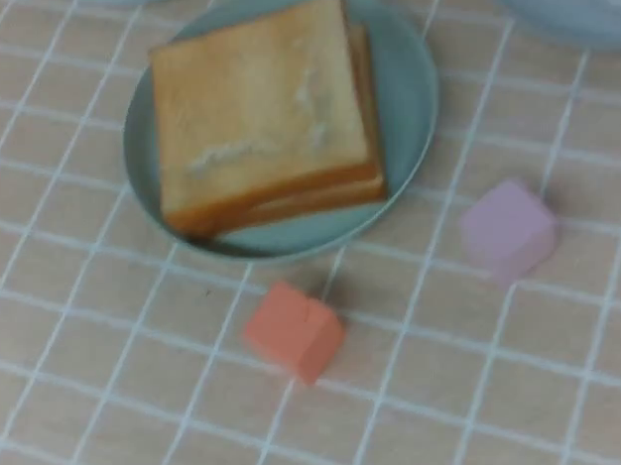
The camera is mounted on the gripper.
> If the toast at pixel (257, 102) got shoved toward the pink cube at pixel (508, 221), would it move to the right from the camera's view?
yes
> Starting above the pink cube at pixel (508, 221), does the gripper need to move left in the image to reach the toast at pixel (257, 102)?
yes
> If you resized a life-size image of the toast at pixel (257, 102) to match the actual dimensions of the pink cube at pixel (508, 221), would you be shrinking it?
yes
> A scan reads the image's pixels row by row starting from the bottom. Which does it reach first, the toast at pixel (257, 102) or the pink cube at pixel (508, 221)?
the pink cube
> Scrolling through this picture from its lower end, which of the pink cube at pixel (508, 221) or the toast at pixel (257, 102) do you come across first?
the pink cube
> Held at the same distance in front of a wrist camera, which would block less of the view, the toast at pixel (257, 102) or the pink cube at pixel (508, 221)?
the pink cube
